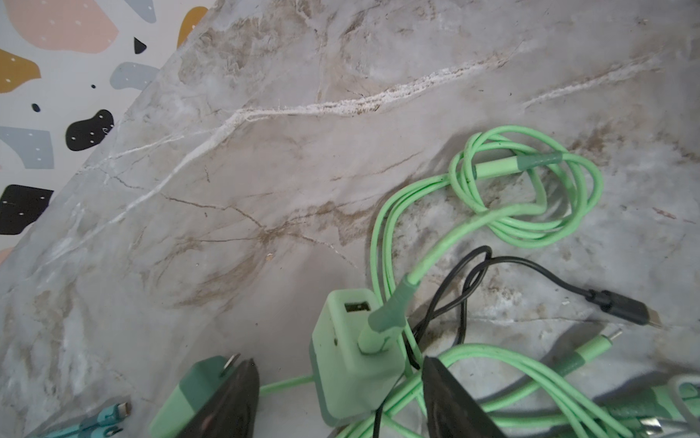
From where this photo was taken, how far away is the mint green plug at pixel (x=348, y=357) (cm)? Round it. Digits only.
10
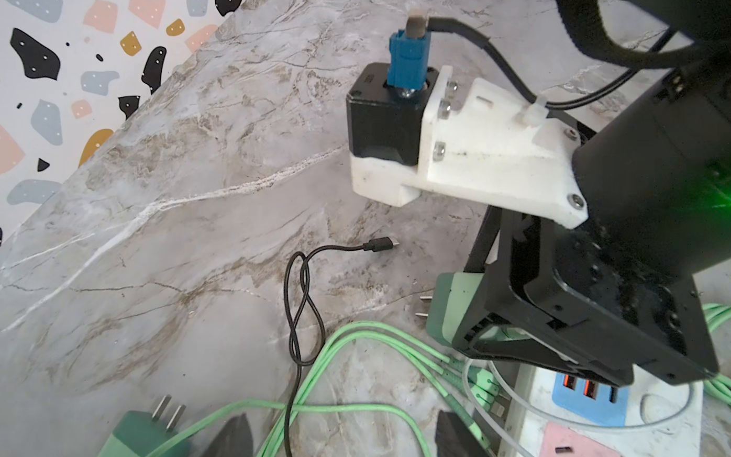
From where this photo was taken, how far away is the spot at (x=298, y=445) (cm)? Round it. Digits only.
21
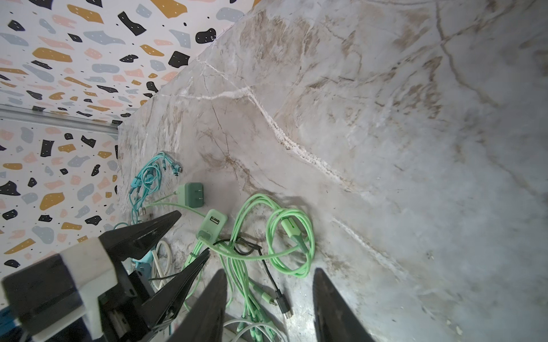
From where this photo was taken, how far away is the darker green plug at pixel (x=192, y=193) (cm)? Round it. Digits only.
33
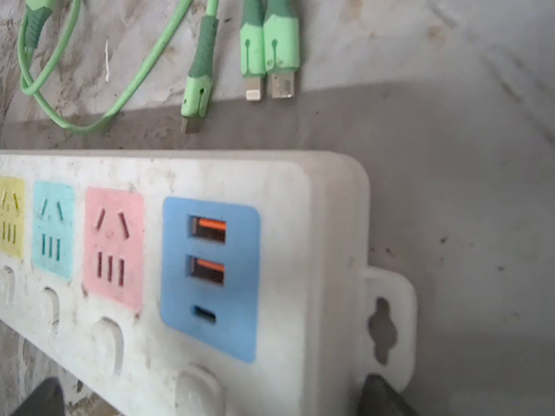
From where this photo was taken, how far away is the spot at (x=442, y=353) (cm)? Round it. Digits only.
10
